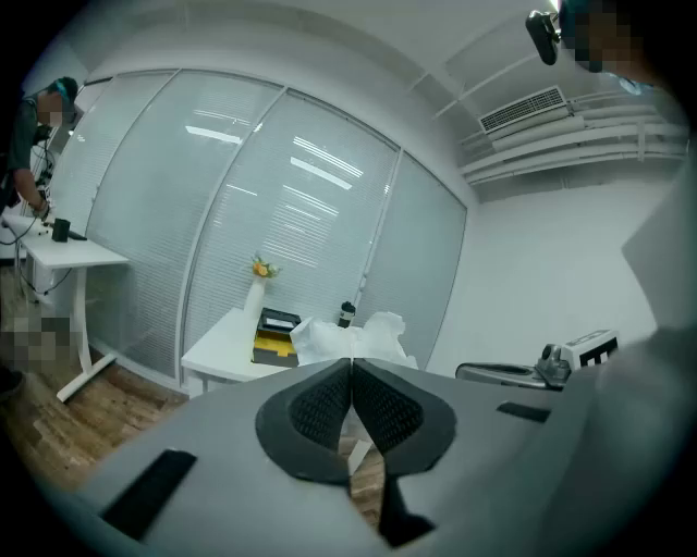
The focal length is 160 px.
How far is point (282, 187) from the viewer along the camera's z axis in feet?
2.960

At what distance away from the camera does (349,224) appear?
1097 millimetres

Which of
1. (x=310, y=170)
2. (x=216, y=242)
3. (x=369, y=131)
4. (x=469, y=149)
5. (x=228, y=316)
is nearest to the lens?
(x=228, y=316)

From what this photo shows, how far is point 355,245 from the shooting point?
1128 millimetres

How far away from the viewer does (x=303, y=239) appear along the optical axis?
986 millimetres

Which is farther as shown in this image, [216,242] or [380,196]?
[380,196]

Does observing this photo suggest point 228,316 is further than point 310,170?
No

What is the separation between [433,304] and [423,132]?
1.835 metres

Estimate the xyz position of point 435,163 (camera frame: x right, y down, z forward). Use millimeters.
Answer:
(892, -1199, 1402)

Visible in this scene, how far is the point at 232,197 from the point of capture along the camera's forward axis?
79.0 centimetres

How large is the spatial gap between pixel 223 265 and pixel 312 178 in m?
0.770

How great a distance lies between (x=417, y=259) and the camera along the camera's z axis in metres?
1.361

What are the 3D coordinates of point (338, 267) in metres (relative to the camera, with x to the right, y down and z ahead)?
(-0.078, -0.072, 1.091)

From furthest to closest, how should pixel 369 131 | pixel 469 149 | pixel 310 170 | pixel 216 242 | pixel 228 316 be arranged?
1. pixel 469 149
2. pixel 369 131
3. pixel 310 170
4. pixel 216 242
5. pixel 228 316

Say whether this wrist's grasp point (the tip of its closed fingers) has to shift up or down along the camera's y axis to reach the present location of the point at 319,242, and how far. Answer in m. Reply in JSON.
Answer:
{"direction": "up", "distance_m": 0.283}

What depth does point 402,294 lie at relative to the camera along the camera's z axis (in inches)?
51.83

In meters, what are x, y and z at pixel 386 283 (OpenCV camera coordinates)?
(0.279, 0.043, 1.242)

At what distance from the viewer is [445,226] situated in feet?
4.937

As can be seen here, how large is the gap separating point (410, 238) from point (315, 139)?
3.469 feet

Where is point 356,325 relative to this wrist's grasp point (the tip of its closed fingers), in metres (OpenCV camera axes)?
(0.042, 0.297, 1.057)

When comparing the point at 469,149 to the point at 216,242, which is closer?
the point at 216,242

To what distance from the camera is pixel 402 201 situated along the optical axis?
4.141 ft

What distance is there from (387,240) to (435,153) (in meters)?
1.244

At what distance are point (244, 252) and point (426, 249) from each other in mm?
1419

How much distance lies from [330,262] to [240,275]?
562mm

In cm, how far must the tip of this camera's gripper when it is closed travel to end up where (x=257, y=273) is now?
81.4

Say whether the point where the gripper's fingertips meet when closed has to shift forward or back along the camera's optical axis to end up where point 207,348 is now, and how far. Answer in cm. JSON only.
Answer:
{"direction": "forward", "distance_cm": 28.0}
